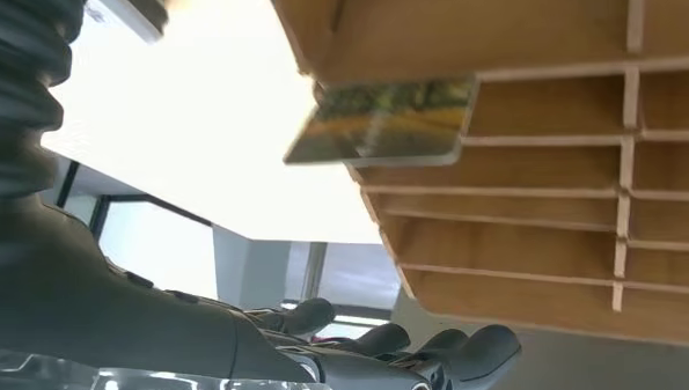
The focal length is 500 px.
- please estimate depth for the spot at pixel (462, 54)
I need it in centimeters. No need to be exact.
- Roughly 15 centimeters
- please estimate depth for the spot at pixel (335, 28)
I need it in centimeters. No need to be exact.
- Roughly 18 centimeters
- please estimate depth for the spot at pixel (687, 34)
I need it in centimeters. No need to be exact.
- Roughly 12 centimeters
